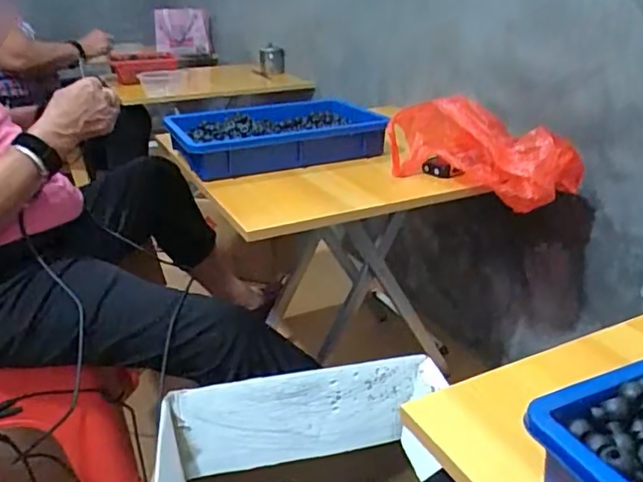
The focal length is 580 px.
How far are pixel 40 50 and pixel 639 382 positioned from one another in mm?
1809

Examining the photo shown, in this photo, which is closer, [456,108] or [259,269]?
[456,108]

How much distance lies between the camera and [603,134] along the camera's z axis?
1.004 meters

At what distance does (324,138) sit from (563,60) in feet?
1.594

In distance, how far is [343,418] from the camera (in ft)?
2.782

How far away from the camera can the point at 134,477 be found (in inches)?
39.24

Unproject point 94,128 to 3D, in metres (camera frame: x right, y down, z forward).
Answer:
(-0.327, -0.162, 0.831)

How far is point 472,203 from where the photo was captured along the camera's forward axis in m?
1.151

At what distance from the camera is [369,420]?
853mm

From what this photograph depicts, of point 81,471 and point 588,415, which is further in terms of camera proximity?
point 81,471

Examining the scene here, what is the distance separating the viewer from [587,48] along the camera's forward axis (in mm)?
1013

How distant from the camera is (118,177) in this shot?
143.9cm

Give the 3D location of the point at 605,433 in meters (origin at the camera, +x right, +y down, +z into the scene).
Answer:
(0.165, 0.112, 0.334)

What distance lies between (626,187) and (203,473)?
81.4cm

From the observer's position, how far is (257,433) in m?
0.823

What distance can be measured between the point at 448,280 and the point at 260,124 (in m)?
0.548

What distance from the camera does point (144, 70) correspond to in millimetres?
1817

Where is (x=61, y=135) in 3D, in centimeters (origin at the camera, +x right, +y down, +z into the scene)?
(-36.7, -15.0, 81.3)

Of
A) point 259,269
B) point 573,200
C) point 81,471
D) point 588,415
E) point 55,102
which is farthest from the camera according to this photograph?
point 259,269

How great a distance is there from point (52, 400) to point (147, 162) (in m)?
0.705

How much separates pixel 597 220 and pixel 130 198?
3.512 feet

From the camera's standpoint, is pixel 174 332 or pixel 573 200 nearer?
pixel 174 332

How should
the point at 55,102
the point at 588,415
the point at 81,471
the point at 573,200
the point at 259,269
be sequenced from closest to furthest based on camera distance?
the point at 588,415
the point at 55,102
the point at 81,471
the point at 573,200
the point at 259,269
